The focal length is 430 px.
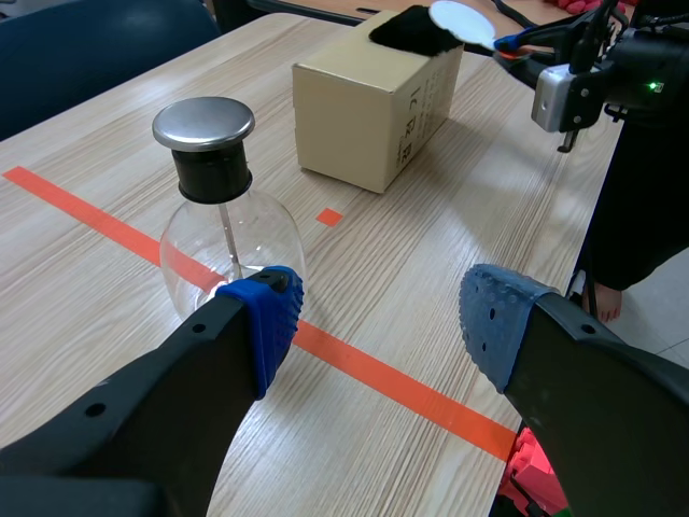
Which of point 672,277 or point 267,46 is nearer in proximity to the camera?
point 267,46

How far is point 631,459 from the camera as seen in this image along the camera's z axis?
0.077m

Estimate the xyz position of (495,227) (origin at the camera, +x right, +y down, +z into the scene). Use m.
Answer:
(0.133, -0.035, 0.380)

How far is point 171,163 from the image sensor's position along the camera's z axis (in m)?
0.445

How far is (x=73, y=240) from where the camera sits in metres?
0.369

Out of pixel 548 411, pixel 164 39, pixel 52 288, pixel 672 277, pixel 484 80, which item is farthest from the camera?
pixel 672 277

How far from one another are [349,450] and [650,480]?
200 mm

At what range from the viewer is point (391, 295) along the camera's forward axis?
330 mm

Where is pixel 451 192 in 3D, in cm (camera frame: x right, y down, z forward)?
(10.2, -7.3, 41.2)

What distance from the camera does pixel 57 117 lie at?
507 mm

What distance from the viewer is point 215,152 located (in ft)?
0.681

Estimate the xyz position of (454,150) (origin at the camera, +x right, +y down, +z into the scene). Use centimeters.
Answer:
(11.7, -12.7, 46.0)

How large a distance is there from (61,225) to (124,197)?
0.193 ft

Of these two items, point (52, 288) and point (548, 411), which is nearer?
point (548, 411)

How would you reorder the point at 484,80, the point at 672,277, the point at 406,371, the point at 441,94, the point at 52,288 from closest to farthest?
the point at 406,371 → the point at 52,288 → the point at 441,94 → the point at 484,80 → the point at 672,277

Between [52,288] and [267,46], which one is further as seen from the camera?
[267,46]

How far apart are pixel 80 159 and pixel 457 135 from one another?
414 millimetres

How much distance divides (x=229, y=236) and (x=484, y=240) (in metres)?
0.226

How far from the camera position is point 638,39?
30.6 centimetres

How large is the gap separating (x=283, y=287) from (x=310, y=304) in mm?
200

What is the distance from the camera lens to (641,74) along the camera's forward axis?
1.008 ft

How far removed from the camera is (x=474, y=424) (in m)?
0.262

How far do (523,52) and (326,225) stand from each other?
24.8 centimetres
